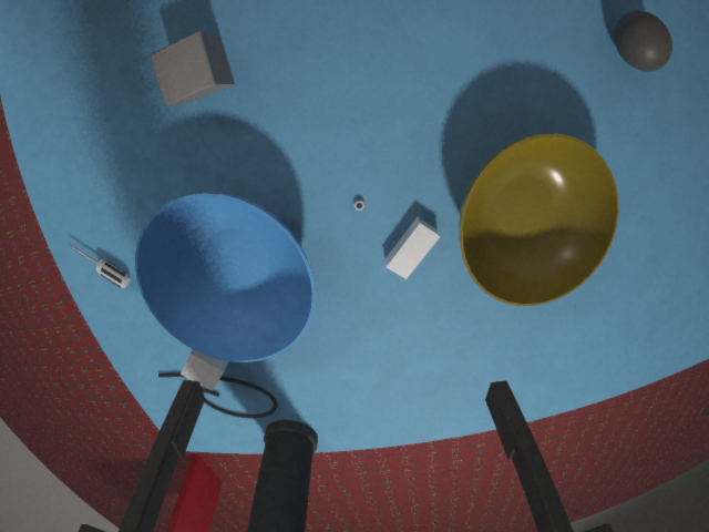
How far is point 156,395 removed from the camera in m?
0.52

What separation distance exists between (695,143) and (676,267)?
18.9 cm

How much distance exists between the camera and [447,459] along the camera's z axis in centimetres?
210.7

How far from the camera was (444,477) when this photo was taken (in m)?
2.23

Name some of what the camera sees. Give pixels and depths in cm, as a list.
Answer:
- ball (643, 41): 21.6 cm
- screwdriver (109, 270): 38.9 cm
- block (412, 247): 36.7 cm
- cube (192, 68): 25.3 cm
- bowl (225, 277): 40.5 cm

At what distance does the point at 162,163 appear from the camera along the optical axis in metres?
0.34

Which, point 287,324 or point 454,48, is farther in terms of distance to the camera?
point 287,324

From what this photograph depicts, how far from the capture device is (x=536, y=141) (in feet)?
0.97

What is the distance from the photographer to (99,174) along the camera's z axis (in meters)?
0.35

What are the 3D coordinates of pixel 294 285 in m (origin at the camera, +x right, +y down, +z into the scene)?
(-0.066, 0.021, 0.387)

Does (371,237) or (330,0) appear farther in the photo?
(371,237)

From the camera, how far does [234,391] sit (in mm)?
504

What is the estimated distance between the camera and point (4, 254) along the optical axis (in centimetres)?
143.8

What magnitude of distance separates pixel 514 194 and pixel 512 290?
0.338 feet

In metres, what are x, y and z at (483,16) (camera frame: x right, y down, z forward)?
(0.123, -0.238, 0.271)

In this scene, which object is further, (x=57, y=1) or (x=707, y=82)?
(x=707, y=82)

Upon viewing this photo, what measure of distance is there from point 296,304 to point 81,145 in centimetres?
32.8

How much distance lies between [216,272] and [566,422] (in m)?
2.46
